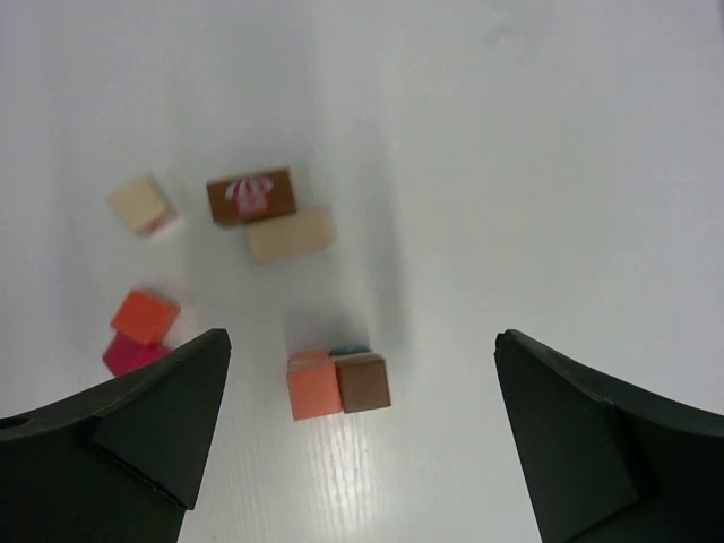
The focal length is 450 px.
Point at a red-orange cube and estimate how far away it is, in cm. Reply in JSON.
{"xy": [147, 316], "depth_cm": 30.2}
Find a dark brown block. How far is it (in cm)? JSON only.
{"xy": [360, 372], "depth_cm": 27.0}
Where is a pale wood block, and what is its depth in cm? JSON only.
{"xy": [306, 232], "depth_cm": 33.5}
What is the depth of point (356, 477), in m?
0.342
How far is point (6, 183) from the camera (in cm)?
32.2
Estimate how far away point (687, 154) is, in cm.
39.3
